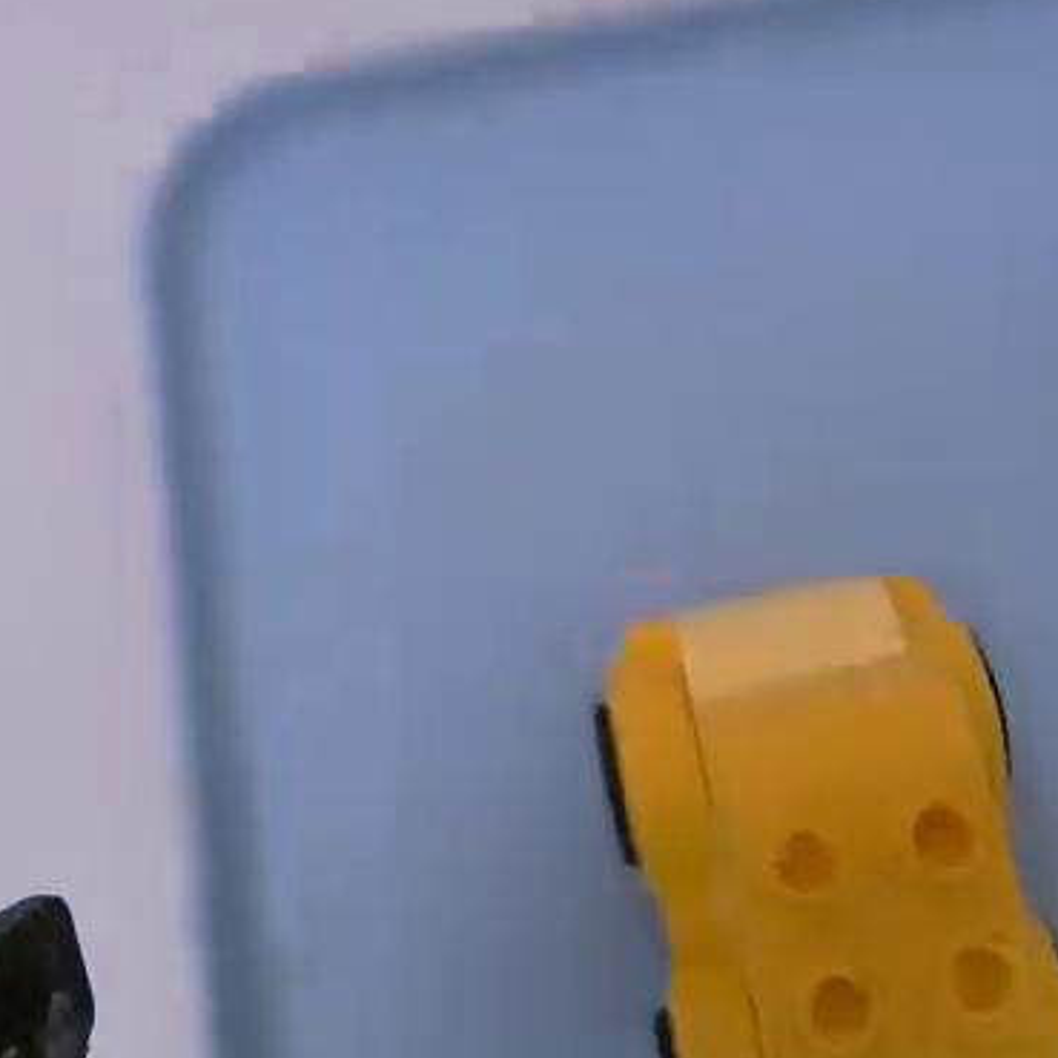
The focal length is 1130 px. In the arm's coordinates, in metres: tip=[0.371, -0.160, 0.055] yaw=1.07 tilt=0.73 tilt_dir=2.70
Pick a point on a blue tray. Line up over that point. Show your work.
Blue tray: pixel (397, 442)
Spot straight below the gripper: (662, 918)
Gap right in the picture: about -0.050 m
Gap up in the picture: about 0.082 m
Picture right, in the arm's axes = (cos(yaw), sin(yaw)) = (cos(1.07), sin(1.07)) = (0.480, 0.877)
Picture up, in the arm's axes = (-sin(yaw), cos(yaw)) = (-0.877, 0.480)
Move = gap right * picture right + gap up * picture up = -0.050 * (0.480, 0.877) + 0.082 * (-0.877, 0.480) = (-0.096, -0.004) m
Goal = tip + move = (0.371, -0.160) + (-0.096, -0.004) = (0.275, -0.164) m
Length of the move = sqrt((-0.096)^2 + (-0.004)^2) = 0.096 m
Lined up already (within 0.02 m)? 0.096 >= 0.02, so no
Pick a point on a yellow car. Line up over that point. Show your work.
Yellow car: pixel (875, 832)
Spot straight below the gripper: (662, 918)
Gap right in the picture: about 0.026 m
Gap up in the picture: about 0.011 m
Picture right, in the arm's axes = (cos(yaw), sin(yaw)) = (cos(1.07), sin(1.07)) = (0.480, 0.877)
Picture up, in the arm's axes = (-sin(yaw), cos(yaw)) = (-0.877, 0.480)
Move = gap right * picture right + gap up * picture up = 0.026 * (0.480, 0.877) + 0.011 * (-0.877, 0.480) = (0.003, 0.028) m
Goal = tip + move = (0.371, -0.160) + (0.003, 0.028) = (0.374, -0.132) m
Length of the move = sqrt(0.003^2 + 0.028^2) = 0.028 m
Lined up already (within 0.02 m)? 0.028 >= 0.02, so no
